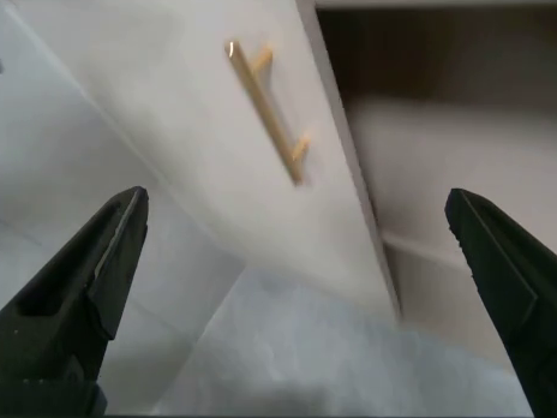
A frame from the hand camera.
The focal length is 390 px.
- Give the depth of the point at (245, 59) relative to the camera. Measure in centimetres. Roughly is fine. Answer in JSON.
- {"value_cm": 28}
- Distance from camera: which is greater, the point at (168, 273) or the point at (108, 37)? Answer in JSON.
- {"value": "point at (168, 273)"}
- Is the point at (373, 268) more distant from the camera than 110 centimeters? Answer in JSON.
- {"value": false}
